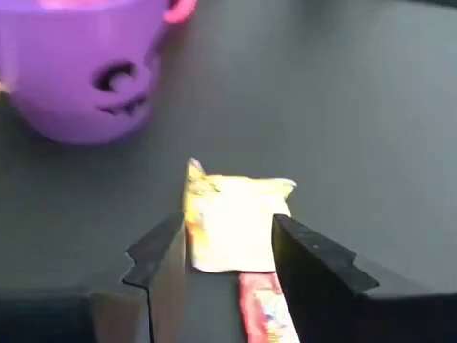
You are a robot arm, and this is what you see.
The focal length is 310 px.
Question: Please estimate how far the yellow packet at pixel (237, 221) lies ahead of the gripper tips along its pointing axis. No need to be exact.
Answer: About 0.08 m along the axis.

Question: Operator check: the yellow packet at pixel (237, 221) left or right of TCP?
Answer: Hmm, right.

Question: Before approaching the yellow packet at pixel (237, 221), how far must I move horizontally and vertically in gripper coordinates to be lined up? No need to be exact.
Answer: Go 0.01 m to the right and 0.05 m down.

